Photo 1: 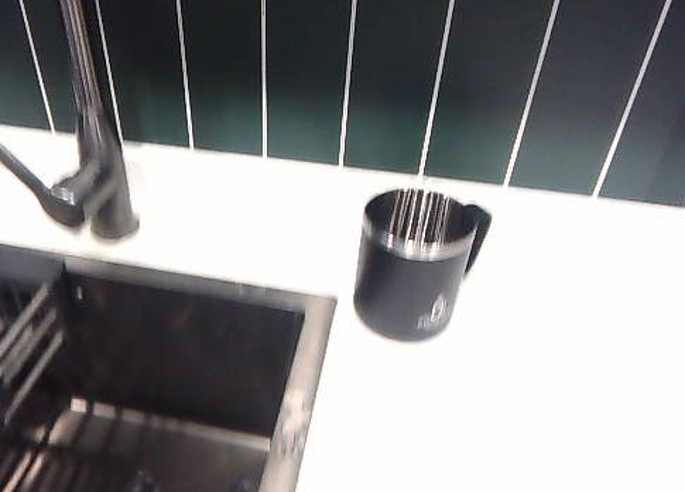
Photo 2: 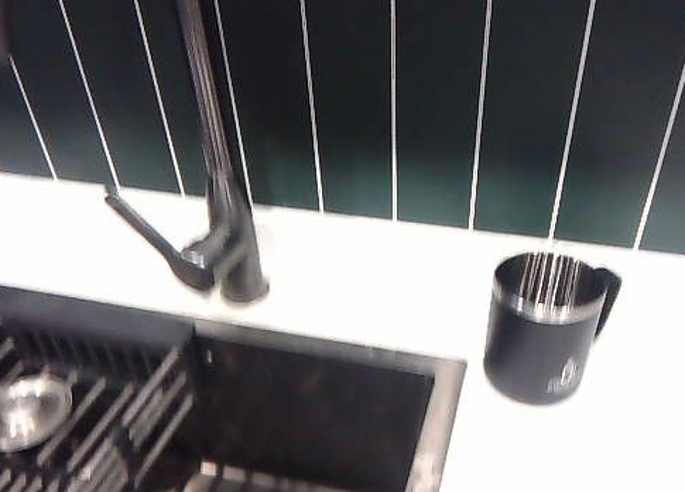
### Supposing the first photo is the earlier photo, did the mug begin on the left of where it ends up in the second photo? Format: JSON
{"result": "yes"}

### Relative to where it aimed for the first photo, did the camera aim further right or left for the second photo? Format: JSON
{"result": "left"}

